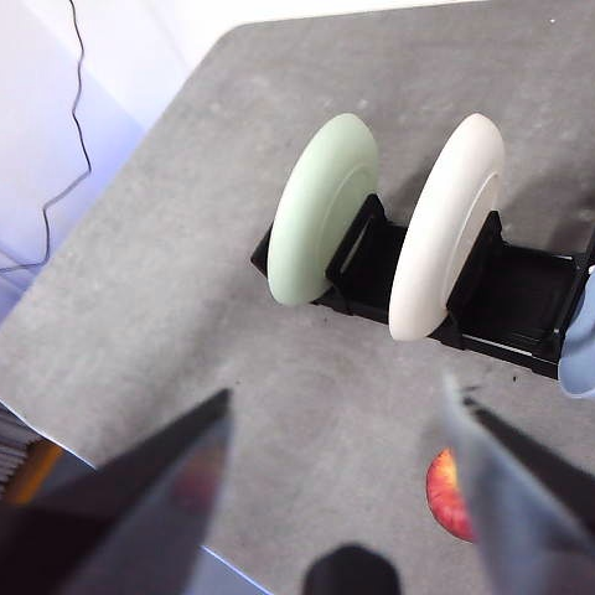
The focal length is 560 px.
fingertips to the apple under 20 inches?
(A) Yes
(B) No
Answer: A
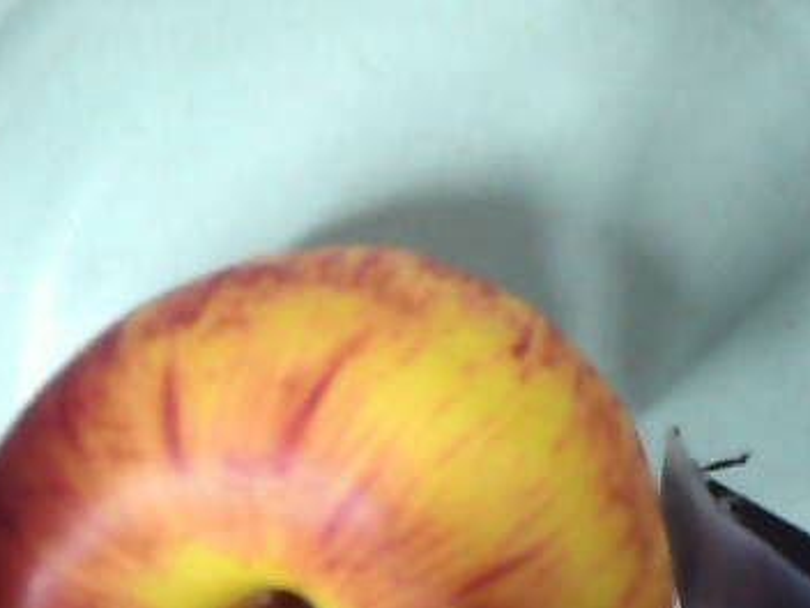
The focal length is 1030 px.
fingertips to the plate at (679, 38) under 2 inches?
(A) Yes
(B) No
Answer: B
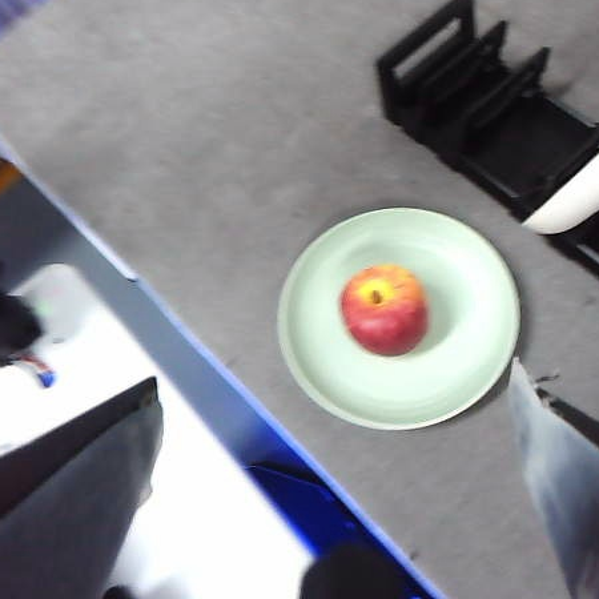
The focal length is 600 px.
fingertips to the apple under 26 inches?
(A) No
(B) Yes
Answer: B
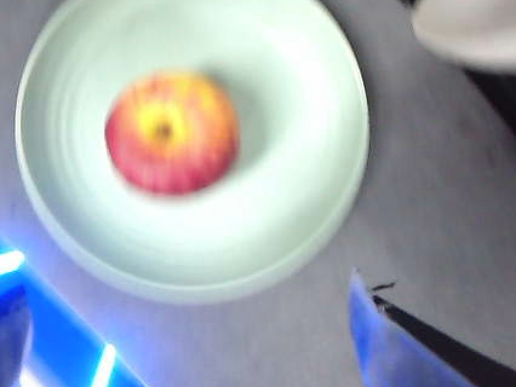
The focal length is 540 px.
fingertips to the green plate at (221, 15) under 20 inches?
(A) No
(B) Yes
Answer: B
